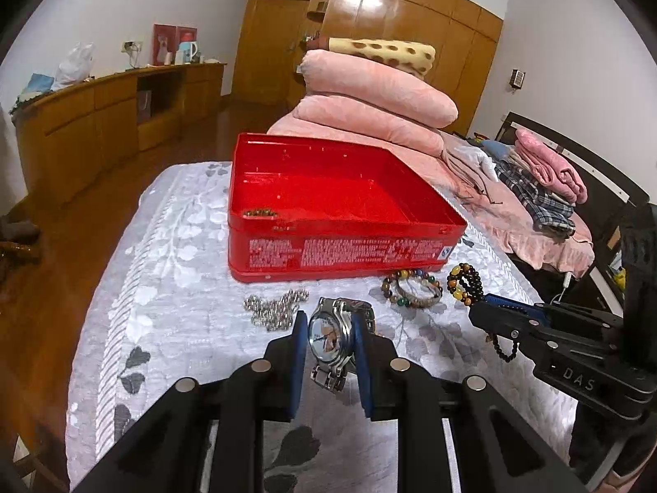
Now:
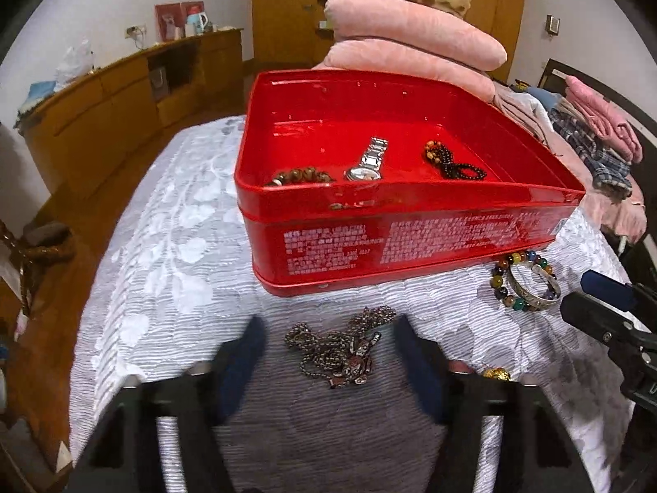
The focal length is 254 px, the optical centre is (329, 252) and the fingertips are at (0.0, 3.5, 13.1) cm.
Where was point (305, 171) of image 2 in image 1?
[264, 211]
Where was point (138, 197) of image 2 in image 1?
[142, 213]
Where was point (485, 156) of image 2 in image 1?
[400, 203]
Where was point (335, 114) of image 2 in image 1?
[290, 169]
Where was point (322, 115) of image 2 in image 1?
[281, 170]
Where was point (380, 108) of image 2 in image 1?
[324, 166]
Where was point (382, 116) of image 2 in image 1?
[324, 172]
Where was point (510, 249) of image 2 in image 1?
[398, 266]
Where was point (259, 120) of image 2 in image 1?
[238, 170]
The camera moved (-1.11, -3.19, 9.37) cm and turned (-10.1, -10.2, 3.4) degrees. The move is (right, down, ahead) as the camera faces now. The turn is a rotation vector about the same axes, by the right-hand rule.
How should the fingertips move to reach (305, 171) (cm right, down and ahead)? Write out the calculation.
In image 1: (264, 211)
Lens distortion: small
Corrected for the turn = (264, 211) rotated by (10.1, 10.2, -3.4) degrees = (305, 168)
Disparity in y = 168 - 171 = -3 px, too small to triangulate
Depth by eye ≈ 18.6 cm
Right of the camera ≈ -1.9 cm
Down from the camera ≈ -6.1 cm
From the fingertips = (right, down, depth) - fingertips = (-1.9, -6.1, 18.6) - (0.0, 3.5, 13.1) = (-1.9, -9.6, 5.5) cm
Between the fingers? no
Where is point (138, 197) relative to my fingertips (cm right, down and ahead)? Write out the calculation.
In image 1: (142, 213)
Lens distortion: too large to triangulate
Depth by eye ≈ 18.0 cm
Right of the camera ≈ -17.6 cm
Down from the camera ≈ -5.1 cm
From the fingertips = (right, down, depth) - fingertips = (-17.6, -5.1, 18.0) - (0.0, 3.5, 13.1) = (-17.6, -8.6, 4.9) cm
Between the fingers? no
